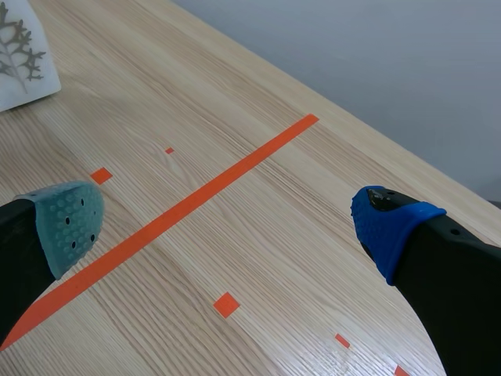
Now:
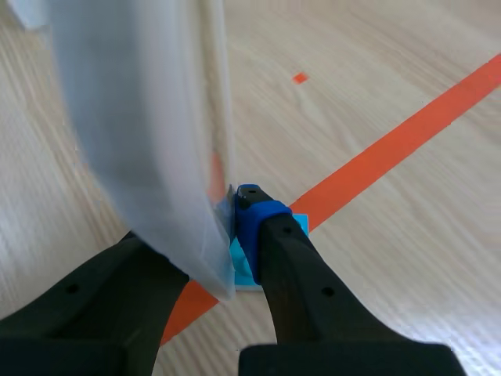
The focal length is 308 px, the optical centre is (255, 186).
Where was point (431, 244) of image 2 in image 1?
[229, 228]
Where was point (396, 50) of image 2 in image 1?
[223, 135]
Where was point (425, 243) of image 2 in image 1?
[226, 228]
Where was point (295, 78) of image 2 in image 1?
[166, 151]
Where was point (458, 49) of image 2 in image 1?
[254, 135]
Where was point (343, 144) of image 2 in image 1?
[190, 185]
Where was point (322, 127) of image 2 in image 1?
[180, 176]
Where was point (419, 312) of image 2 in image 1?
[220, 257]
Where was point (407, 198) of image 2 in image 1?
[220, 209]
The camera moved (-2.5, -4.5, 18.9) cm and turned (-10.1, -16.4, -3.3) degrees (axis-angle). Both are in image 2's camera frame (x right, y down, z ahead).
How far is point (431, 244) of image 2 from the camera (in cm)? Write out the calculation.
Match in image 1: (229, 228)
Lens distortion: small
Corrected for the turn = (229, 228) rotated by (10.1, 16.4, 3.3) degrees = (317, 174)
Parallax in x = 317 - 431 = -114 px
Pixels from centre = 317 - 255 = 62 px
Depth = (focal length * move right - pixels from centre * move ahead) / parallax = (308 * (-2.5) - 62 * 18.9) / (-114) = (-770 - 1171.8) / (-114) = -1941.8 / (-114) = 17.0 cm
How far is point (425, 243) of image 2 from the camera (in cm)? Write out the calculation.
Match in image 1: (226, 228)
Lens distortion: small
Corrected for the turn = (226, 228) rotated by (10.1, 16.4, 3.3) degrees = (314, 174)
Parallax in x = 314 - 425 = -111 px
Pixels from centre = 314 - 255 = 59 px
Depth = (focal length * move right - pixels from centre * move ahead) / parallax = (308 * (-2.5) - 59 * 18.9) / (-111) = (-770 - 1115.1) / (-111) = -1885.1 / (-111) = 17.0 cm
